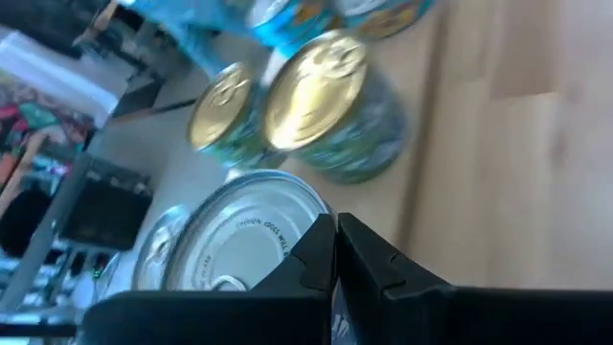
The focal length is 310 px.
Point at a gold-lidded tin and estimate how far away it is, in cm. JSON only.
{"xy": [335, 120], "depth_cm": 17.1}
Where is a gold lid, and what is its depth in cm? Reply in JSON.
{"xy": [316, 86], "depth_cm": 19.1}
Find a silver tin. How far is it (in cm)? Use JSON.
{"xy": [163, 235], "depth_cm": 24.3}
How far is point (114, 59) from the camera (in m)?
3.88
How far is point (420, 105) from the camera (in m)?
0.22
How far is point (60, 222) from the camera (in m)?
2.23
